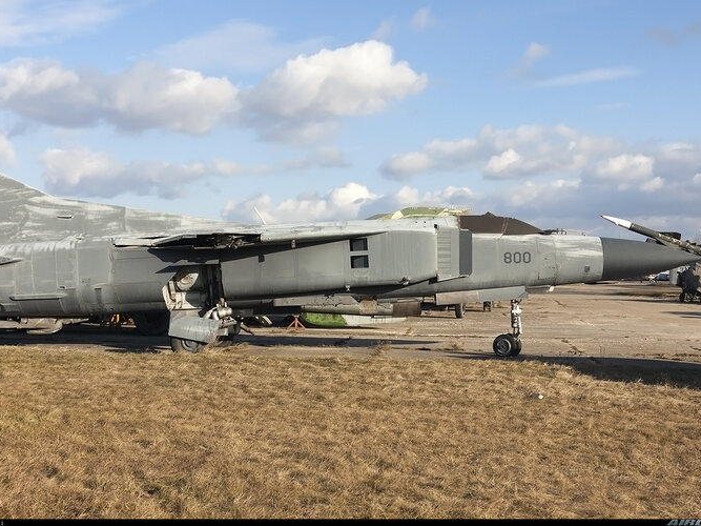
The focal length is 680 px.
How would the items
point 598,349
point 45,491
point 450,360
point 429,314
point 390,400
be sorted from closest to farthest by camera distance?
point 45,491
point 390,400
point 450,360
point 598,349
point 429,314

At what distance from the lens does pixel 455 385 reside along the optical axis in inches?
441

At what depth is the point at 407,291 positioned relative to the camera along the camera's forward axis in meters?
15.4

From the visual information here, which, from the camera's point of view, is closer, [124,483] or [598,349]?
[124,483]

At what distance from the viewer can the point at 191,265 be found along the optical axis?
603 inches

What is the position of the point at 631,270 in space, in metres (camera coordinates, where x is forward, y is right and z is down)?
(15.14, 6.10, 0.17)

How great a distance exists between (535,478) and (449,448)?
1186 millimetres

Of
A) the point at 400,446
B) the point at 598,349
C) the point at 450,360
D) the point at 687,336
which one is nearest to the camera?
the point at 400,446

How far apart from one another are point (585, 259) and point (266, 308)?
7.27 m

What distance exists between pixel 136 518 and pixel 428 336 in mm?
15390

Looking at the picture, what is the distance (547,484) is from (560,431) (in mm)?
2139

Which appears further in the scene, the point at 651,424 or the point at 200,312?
the point at 200,312

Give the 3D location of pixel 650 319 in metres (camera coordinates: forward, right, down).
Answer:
(27.57, 11.85, 2.23)

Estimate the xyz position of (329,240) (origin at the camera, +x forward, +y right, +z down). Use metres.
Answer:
(14.93, -0.46, -0.49)

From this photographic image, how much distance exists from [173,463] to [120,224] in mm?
10458

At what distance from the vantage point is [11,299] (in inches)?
609

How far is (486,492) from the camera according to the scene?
5866mm

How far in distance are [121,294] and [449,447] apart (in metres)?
10.2

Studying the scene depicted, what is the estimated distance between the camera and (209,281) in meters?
15.6

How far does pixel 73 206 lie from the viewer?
16.1m

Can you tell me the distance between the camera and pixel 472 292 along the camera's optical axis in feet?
50.6

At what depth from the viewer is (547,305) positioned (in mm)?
36499

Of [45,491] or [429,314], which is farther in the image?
[429,314]
